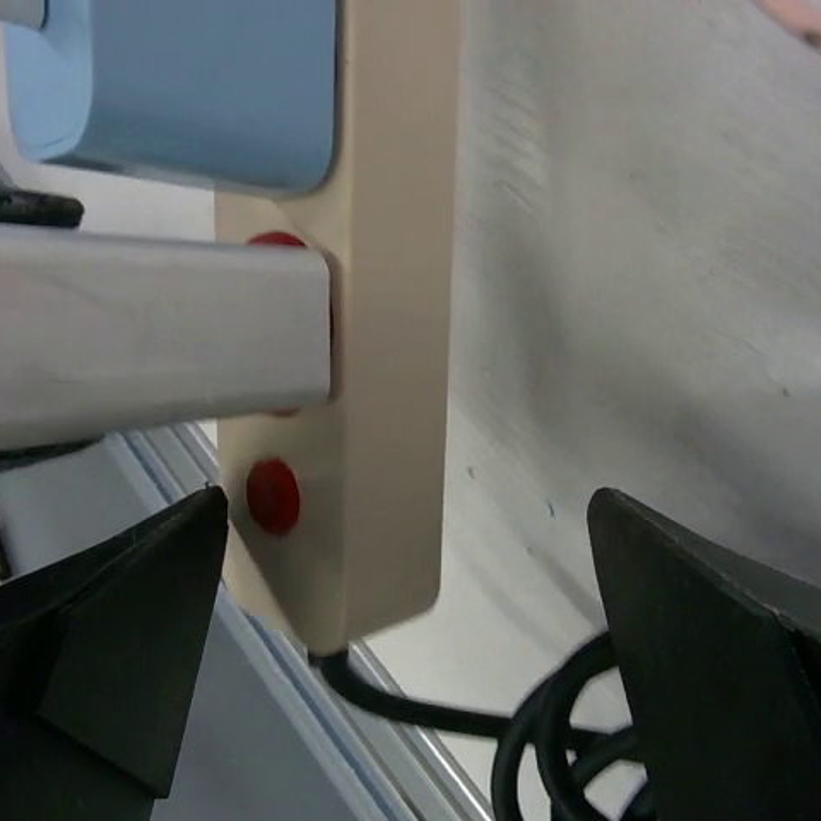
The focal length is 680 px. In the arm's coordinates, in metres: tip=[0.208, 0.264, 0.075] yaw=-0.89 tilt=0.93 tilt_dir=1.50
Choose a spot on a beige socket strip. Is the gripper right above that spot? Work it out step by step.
Beige socket strip: pixel (356, 568)
Where the gripper would land: (407, 502)
Error right in the image ≈ 0.014 m, after correcting for the viewing angle (in raw pixels, the point is left of the landing spot)
Error up in the image ≈ -0.001 m
Image right, in the arm's axes = (cos(yaw), sin(yaw)) = (cos(-0.89), sin(-0.89)) = (0.629, -0.777)
Image up, in the arm's axes = (-sin(yaw), cos(yaw)) = (0.777, 0.629)
Move = error right · image right + error up · image up = 0.014 · (0.629, -0.777) + (-0.001) · (0.777, 0.629) = (0.008, -0.012) m
Target = tip + move = (0.208, 0.264) + (0.008, -0.012) = (0.216, 0.252) m
Length of the move = √(0.008² + (-0.012)²) = 0.014 m
Lined up (within 0.02 m)? 0.014 < 0.02, so yes
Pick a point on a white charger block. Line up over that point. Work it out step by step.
White charger block: pixel (33, 337)
Where the gripper would land: (407, 502)
Error right in the image ≈ 0.004 m
Error up in the image ≈ 0.046 m
Image right, in the arm's axes = (cos(yaw), sin(yaw)) = (cos(-0.89), sin(-0.89)) = (0.629, -0.777)
Image up, in the arm's axes = (-sin(yaw), cos(yaw)) = (0.777, 0.629)
Move = error right · image right + error up · image up = 0.004 · (0.629, -0.777) + 0.046 · (0.777, 0.629) = (0.038, 0.026) m
Target = tip + move = (0.208, 0.264) + (0.038, 0.026) = (0.246, 0.290) m
Length of the move = √(0.038² + 0.026²) = 0.046 m
Lined up already (within 0.02 m)? 0.046 ≥ 0.02, so no
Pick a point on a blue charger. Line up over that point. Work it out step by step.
Blue charger: pixel (197, 93)
Where the gripper would land: (407, 502)
Error right in the image ≈ 0.003 m
Error up in the image ≈ 0.077 m
Image right, in the arm's axes = (cos(yaw), sin(yaw)) = (cos(-0.89), sin(-0.89)) = (0.629, -0.777)
Image up, in the arm's axes = (-sin(yaw), cos(yaw)) = (0.777, 0.629)
Move = error right · image right + error up · image up = 0.003 · (0.629, -0.777) + 0.077 · (0.777, 0.629) = (0.062, 0.046) m
Target = tip + move = (0.208, 0.264) + (0.062, 0.046) = (0.270, 0.310) m
Length of the move = √(0.062² + 0.046²) = 0.077 m
Lined up already (within 0.02 m)? 0.077 ≥ 0.02, so no
